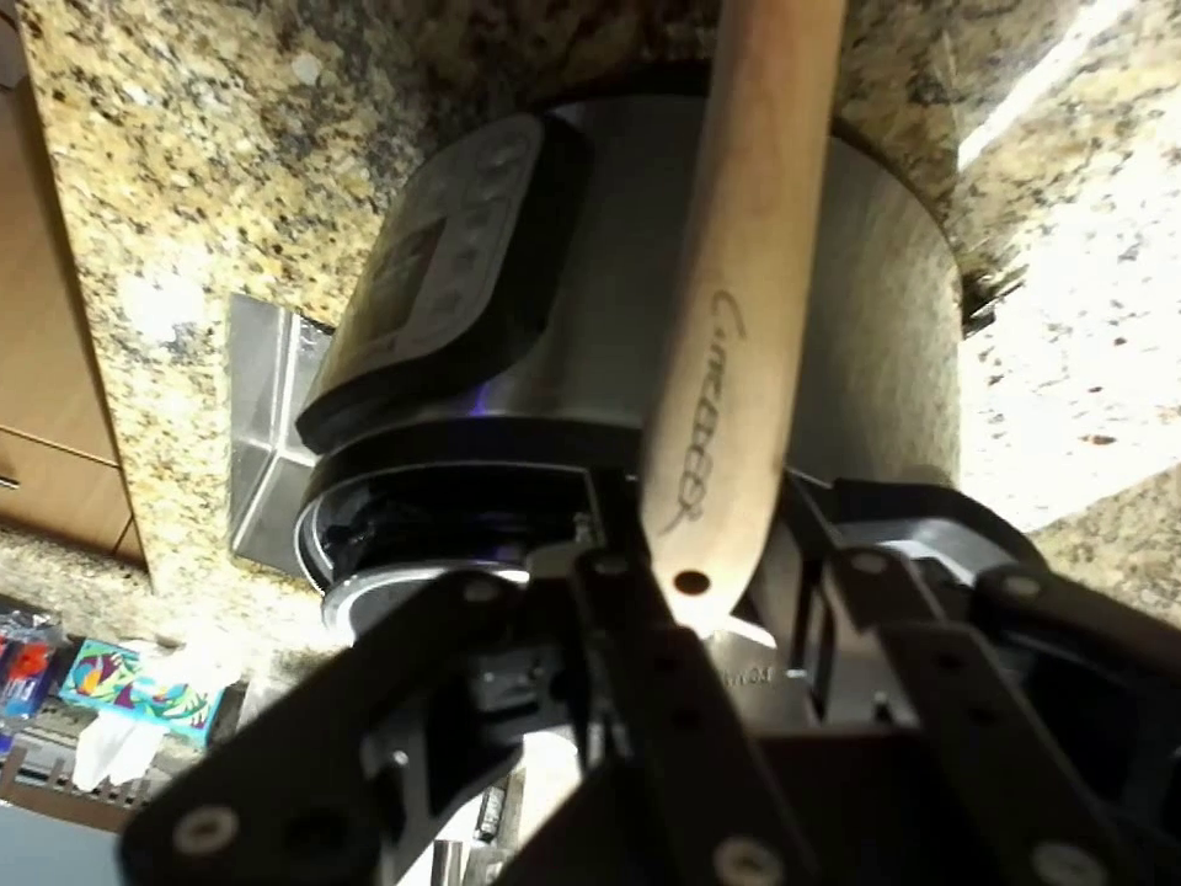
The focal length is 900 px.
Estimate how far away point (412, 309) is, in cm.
27.4
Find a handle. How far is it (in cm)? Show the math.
Location: (715, 444)
Edges: (679, 301), (803, 322)
Apparent size = √((803 − 679)² + (322 − 301)²) = 126 px
True size ≈ 2.0 cm
Depth = focal length × true size ÷ apparent size = 900 × 2.0 ÷ 126 = 14.3 cm
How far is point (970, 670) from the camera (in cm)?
9.7
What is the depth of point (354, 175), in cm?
43.3
